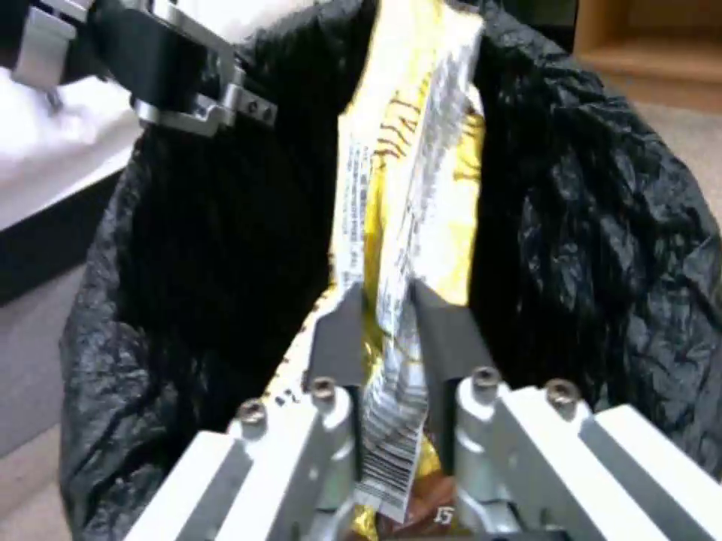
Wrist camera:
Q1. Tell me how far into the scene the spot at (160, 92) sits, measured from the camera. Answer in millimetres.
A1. 157

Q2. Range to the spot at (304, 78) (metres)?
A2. 0.243

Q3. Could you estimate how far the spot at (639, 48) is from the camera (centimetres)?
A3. 97.9

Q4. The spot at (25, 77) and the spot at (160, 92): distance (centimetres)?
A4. 4.9

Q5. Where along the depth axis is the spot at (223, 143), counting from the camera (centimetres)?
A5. 23.0

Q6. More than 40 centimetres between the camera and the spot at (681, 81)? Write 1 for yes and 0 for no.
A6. 1

